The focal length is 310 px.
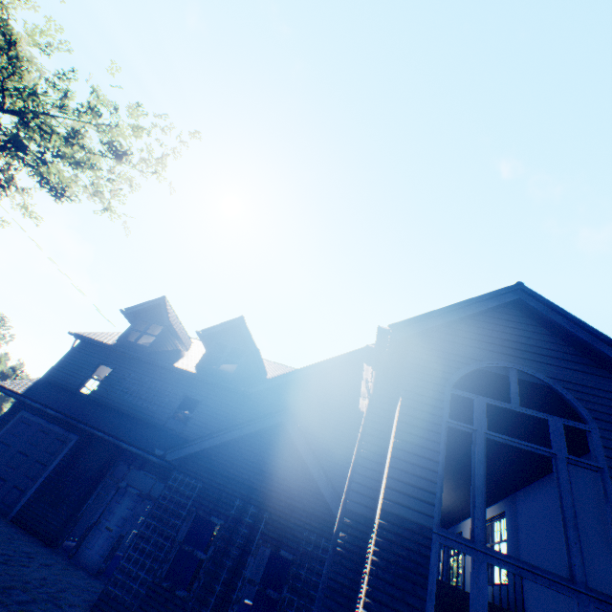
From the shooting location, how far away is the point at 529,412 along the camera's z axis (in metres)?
5.68

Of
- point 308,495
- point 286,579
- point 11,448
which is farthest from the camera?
point 11,448

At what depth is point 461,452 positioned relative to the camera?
9.53 m

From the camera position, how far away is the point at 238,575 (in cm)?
723

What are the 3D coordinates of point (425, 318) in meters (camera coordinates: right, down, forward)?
(2.57, 0.28, 6.61)

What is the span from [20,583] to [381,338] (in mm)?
9494

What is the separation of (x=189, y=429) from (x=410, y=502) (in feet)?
32.4

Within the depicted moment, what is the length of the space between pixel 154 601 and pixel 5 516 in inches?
314

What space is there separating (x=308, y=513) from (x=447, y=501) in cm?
871

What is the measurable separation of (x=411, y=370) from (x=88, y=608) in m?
9.23

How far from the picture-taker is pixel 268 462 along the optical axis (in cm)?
887

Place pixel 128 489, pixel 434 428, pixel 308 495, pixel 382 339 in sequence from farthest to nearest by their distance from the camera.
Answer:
1. pixel 128 489
2. pixel 308 495
3. pixel 382 339
4. pixel 434 428

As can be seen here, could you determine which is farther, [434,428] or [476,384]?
[476,384]

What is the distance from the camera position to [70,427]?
41.7 ft

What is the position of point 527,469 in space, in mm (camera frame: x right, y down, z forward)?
(6381, 4727, 8820)

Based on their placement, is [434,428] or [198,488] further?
[198,488]

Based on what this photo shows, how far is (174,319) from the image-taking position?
17.0m

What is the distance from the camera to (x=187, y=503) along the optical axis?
27.3ft

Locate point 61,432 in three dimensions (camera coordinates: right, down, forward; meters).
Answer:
(-10.06, 5.22, 12.60)

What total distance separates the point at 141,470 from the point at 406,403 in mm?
10560

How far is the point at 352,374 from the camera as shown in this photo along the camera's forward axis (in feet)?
43.8

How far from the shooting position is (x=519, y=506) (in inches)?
383

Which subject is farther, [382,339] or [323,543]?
[323,543]
